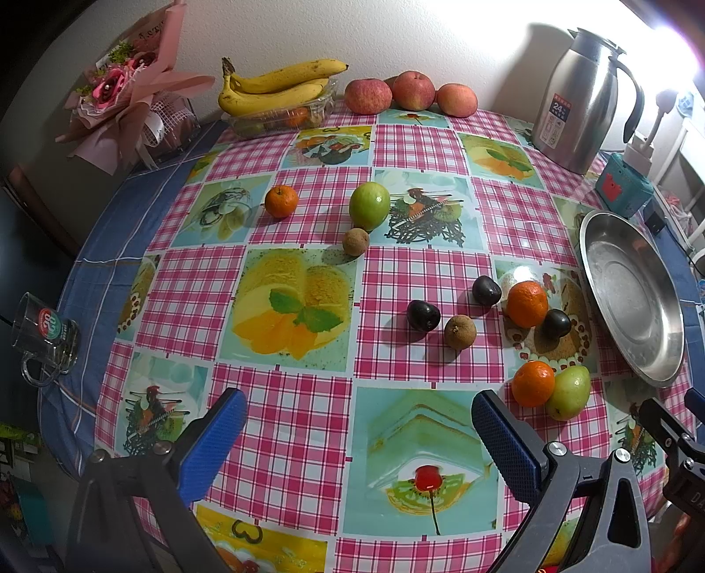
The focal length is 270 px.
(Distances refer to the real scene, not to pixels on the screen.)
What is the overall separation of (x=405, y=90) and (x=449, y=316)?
390 millimetres

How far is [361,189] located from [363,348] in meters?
0.145

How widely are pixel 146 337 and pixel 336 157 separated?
31.4 centimetres

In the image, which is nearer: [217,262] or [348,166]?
[217,262]

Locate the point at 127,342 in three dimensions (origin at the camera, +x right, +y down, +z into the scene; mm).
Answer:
(-262, 37, 224)

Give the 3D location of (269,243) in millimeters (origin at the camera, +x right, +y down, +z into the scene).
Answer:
(-89, -68, 259)

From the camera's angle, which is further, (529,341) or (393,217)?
(393,217)

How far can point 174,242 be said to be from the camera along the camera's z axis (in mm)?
275

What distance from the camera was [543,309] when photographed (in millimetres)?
184

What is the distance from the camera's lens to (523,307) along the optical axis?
187 mm

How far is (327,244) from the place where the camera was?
0.255m

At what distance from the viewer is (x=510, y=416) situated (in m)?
0.080

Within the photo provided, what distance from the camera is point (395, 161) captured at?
0.302 m

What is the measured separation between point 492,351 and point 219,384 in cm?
23.1

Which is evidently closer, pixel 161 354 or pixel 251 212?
pixel 161 354

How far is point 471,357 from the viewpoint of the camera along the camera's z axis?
202mm

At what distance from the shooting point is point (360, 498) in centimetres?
15.8

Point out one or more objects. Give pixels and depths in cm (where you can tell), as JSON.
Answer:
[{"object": "small orange", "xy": [281, 202], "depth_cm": 25.4}, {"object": "steel thermos", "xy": [582, 99]}, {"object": "glass mug", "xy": [44, 337]}, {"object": "bouquet", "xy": [128, 97]}, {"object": "green guava", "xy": [567, 392], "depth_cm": 15.2}]
